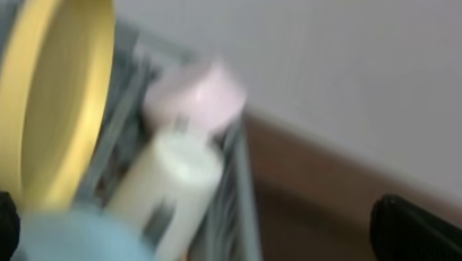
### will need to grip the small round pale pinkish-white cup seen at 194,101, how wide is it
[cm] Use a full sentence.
Width-wise, the small round pale pinkish-white cup seen at 194,101 comes in at 10.7 cm.

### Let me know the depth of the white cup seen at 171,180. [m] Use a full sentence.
The distance from the camera to the white cup seen at 171,180 is 0.257 m.

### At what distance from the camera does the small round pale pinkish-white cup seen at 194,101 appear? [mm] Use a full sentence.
The depth of the small round pale pinkish-white cup seen at 194,101 is 367 mm.

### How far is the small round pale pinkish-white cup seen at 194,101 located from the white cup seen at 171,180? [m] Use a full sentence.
A string stretched from the small round pale pinkish-white cup seen at 194,101 to the white cup seen at 171,180 would measure 0.122 m.

